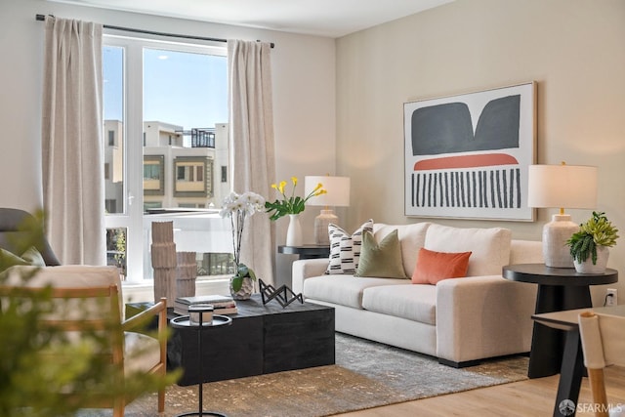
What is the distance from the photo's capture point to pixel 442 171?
6.14 m

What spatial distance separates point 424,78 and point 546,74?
1.32 m

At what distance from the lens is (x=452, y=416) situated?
12.0 ft

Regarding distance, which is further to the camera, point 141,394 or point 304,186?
point 304,186

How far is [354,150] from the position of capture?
7219 millimetres

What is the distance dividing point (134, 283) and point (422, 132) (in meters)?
2.78

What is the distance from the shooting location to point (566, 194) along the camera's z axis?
449 cm

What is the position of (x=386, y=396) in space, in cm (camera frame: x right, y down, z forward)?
(39, 101, 399)

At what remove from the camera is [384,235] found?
20.2 feet

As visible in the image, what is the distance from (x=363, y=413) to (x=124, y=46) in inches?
160

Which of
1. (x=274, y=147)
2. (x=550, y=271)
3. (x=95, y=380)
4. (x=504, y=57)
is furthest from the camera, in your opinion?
(x=274, y=147)

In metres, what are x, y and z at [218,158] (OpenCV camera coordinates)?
(-0.87, -0.46, 6.91)

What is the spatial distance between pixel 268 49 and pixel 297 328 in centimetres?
328

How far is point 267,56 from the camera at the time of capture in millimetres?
6980

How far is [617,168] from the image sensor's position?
15.8 feet

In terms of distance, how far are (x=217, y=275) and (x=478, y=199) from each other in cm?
252

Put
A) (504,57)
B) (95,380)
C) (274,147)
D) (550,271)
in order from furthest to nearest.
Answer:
(274,147)
(504,57)
(550,271)
(95,380)

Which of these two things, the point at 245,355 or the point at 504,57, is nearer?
the point at 245,355

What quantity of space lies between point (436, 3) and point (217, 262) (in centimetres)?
299

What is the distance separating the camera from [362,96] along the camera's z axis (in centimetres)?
710

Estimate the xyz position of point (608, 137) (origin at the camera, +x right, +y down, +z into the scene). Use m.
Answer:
(1.93, -0.46, 4.86)

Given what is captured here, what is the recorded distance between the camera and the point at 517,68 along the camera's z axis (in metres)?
5.51

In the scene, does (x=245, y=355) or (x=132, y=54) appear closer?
(x=245, y=355)
